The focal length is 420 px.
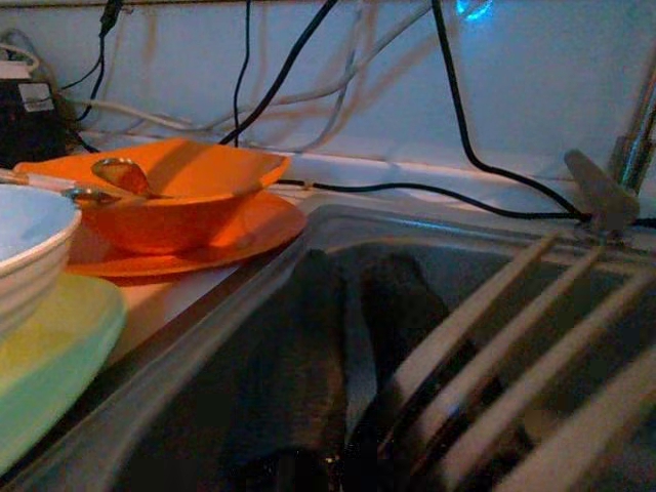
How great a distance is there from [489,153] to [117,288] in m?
0.335

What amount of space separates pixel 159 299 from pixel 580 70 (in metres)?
0.373

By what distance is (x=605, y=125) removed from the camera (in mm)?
348

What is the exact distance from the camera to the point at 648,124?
322mm

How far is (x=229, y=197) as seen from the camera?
0.872 ft

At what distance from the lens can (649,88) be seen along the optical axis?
1.072 feet

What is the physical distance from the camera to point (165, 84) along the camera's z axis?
0.511 meters

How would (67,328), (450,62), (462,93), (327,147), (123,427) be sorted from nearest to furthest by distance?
(123,427) < (67,328) < (450,62) < (462,93) < (327,147)

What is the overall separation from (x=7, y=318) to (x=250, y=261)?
167 mm

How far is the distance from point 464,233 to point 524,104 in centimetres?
12.6

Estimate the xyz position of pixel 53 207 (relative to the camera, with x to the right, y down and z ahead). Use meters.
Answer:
(-0.141, -0.018, 0.210)

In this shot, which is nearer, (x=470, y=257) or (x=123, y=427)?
(x=123, y=427)

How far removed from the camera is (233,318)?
256 mm

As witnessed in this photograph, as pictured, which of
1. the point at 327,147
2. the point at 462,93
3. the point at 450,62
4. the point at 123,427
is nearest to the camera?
the point at 123,427

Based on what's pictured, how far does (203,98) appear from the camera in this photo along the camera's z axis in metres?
0.493

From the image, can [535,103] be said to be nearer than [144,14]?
Yes

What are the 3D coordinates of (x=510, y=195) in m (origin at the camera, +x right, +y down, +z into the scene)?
(0.176, -0.045, 0.393)

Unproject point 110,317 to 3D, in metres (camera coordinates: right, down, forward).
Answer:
(-0.114, 0.039, 0.213)

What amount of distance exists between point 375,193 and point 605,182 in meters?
0.209

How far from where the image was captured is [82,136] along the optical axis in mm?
576

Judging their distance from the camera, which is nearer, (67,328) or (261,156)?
(67,328)

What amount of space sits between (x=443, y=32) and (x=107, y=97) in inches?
17.95

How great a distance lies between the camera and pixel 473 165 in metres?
0.399
